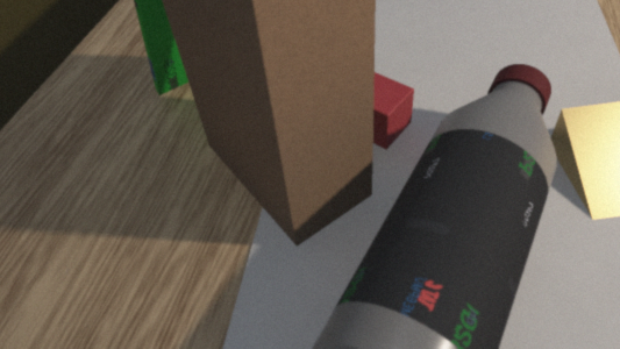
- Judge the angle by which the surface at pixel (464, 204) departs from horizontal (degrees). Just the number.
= 3
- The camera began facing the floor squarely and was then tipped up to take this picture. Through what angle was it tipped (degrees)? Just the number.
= 40
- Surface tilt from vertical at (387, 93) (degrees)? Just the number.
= 90
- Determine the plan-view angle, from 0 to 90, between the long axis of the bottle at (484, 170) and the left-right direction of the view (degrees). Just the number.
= 59
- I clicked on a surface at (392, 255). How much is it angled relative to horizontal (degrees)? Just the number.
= 31
